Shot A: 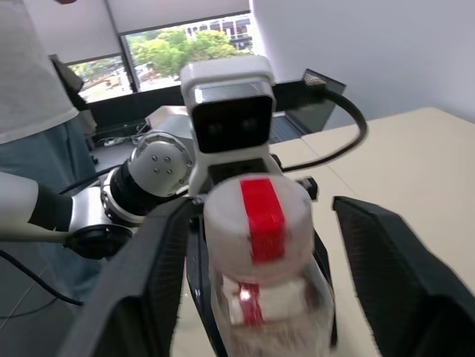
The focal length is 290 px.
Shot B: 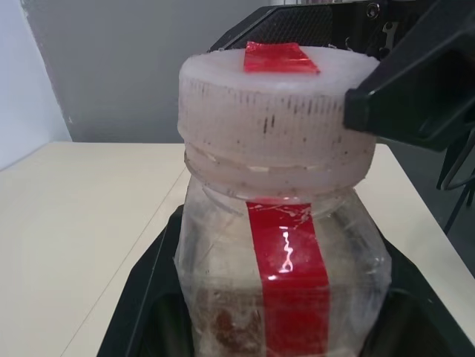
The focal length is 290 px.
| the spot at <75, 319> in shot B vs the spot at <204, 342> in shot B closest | the spot at <204, 342> in shot B |
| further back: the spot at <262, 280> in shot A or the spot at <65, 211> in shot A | the spot at <65, 211> in shot A |
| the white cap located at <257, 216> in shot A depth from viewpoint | 8.7 centimeters |
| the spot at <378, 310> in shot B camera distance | 6.1 centimeters |
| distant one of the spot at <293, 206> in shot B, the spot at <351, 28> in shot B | the spot at <351, 28> in shot B |
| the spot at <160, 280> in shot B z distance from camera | 6.2 centimeters |
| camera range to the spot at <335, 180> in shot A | 53.2 centimeters |
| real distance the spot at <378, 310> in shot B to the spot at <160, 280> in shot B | 4.6 centimeters |
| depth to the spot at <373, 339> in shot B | 6.4 centimeters |
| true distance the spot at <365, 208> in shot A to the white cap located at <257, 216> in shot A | 3.1 centimeters |
